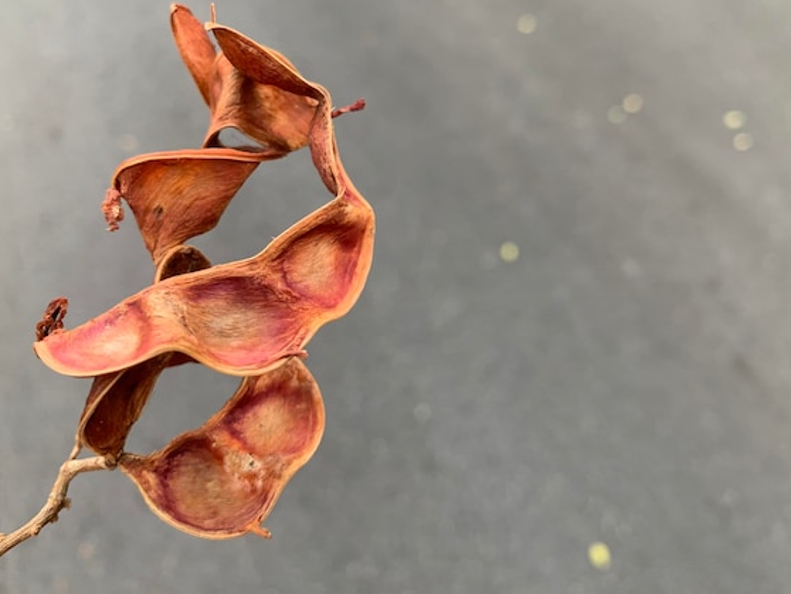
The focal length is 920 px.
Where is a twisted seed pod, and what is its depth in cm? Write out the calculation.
Position in the image: (221, 295)
Opposite edges: (183, 529), (260, 48)
Apparent size = sqrt((260 - 183)^2 + (529 - 48)^2) = 487 px
Real size: about 8.5 cm
Distance from the camera = focal length * real size / apparent size = 920 * 8.5 / 487 = 16.1 cm
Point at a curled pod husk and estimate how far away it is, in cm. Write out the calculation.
Position in the image: (247, 288)
Opposite edges: (85, 376), (340, 163)
Apparent size = sqrt((340 - 85)^2 + (376 - 163)^2) = 332 px
Real size: about 5.5 cm
Distance from the camera = focal length * real size / apparent size = 920 * 5.5 / 332 = 15.2 cm
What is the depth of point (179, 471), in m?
0.174
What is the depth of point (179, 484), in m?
0.173
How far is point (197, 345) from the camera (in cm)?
14.6
